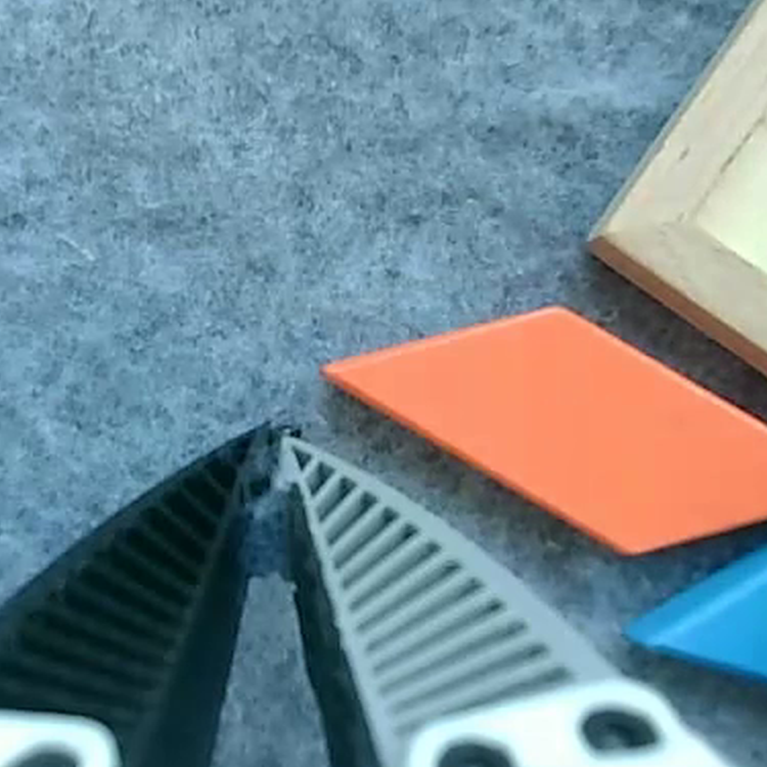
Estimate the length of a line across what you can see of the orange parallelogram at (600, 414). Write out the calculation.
Real size: about 2.4 cm
Edges: (546, 509), (637, 351)
Size in pixels = sqrt((637 - 546)^2 + (509 - 351)^2) = 182 px
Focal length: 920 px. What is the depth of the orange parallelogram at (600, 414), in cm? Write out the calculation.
Depth = focal length * real size / size in pixels = 920 * 2.4 / 182 = 12.1 cm
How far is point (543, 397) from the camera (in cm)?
12.4
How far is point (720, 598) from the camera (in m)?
0.12
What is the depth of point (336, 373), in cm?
12.4
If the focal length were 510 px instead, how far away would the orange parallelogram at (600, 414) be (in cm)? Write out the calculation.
Depth = focal length * real size / size in pixels = 510 * 2.4 / 182 = 6.7 cm
